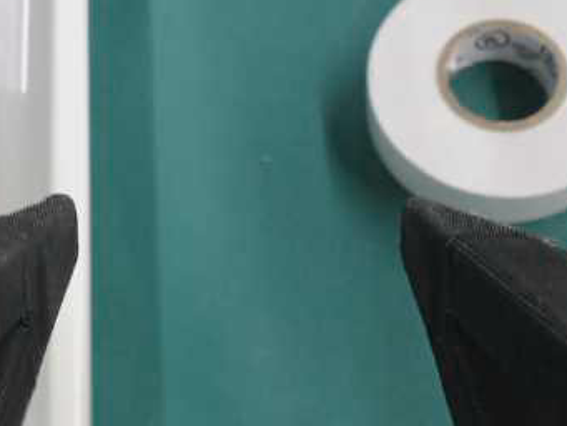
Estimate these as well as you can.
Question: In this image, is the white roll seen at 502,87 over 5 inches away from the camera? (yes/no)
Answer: Yes

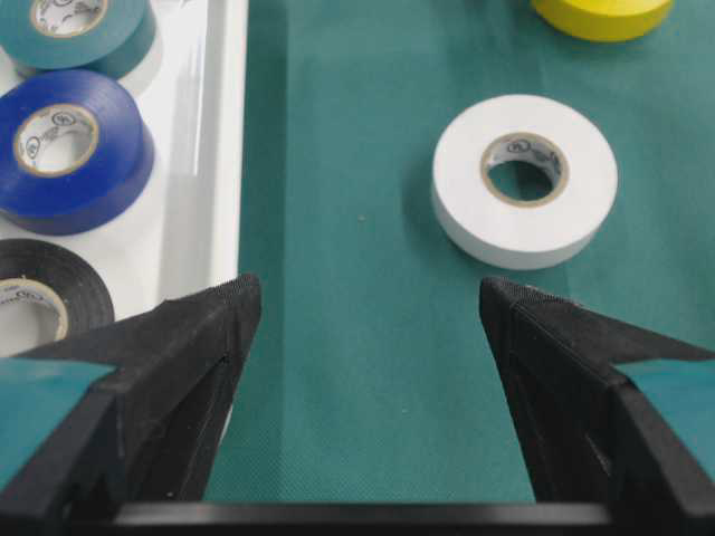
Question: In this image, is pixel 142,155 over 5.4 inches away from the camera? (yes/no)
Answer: Yes

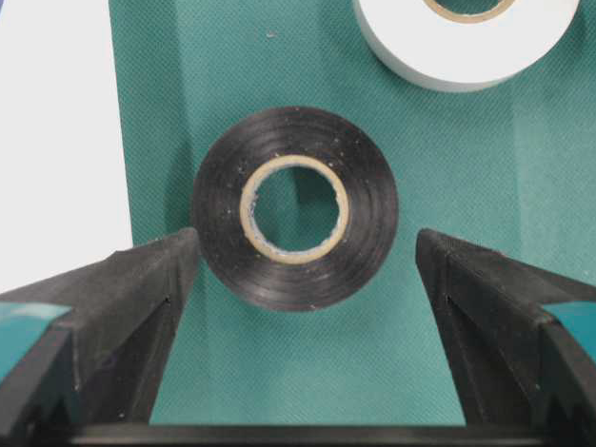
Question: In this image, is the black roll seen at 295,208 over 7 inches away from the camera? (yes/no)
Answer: Yes

